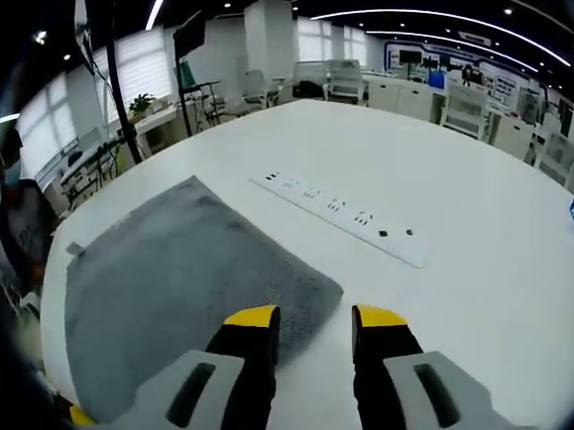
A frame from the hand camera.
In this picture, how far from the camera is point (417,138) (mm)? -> 443 mm
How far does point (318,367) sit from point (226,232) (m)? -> 0.189 m
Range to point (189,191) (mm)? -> 355 mm
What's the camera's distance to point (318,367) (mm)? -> 130 mm
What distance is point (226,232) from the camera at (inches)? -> 10.3 in
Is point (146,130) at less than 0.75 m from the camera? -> no
